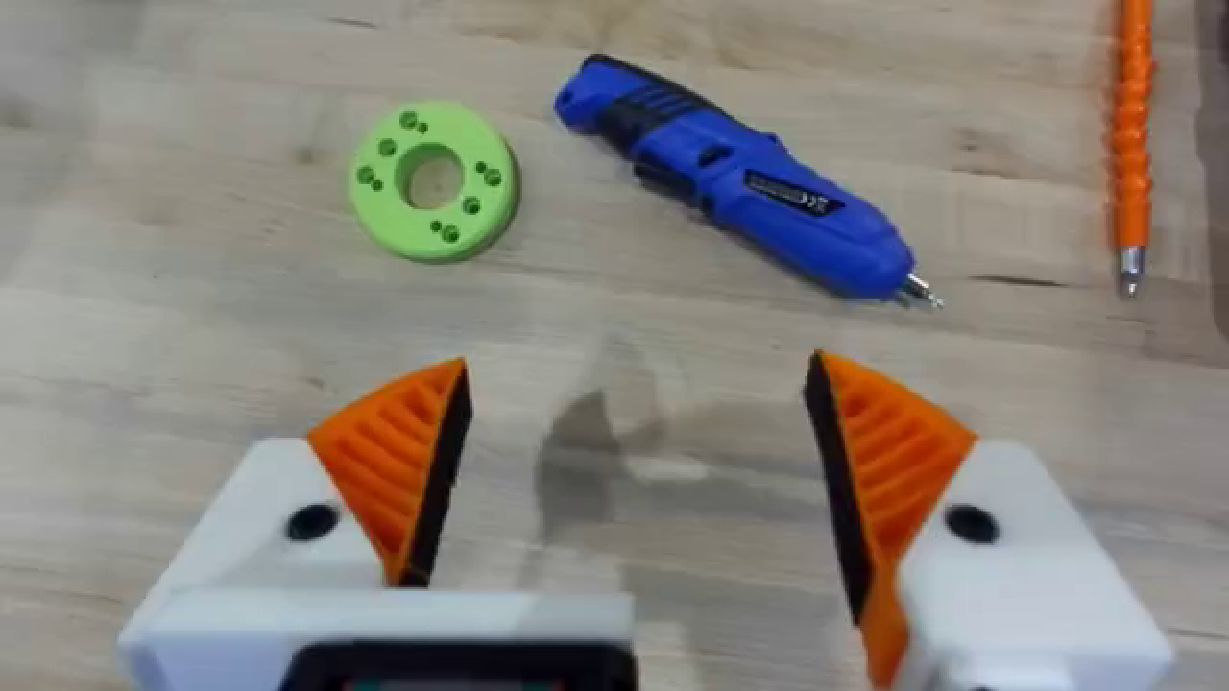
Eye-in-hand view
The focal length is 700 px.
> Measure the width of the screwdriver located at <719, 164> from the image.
0.051 m.
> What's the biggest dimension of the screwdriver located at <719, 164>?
0.222 m.
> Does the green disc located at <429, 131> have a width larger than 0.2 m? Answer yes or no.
No.
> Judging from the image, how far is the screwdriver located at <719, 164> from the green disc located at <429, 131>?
0.159 m.
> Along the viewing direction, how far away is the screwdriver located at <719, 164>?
0.356 m.
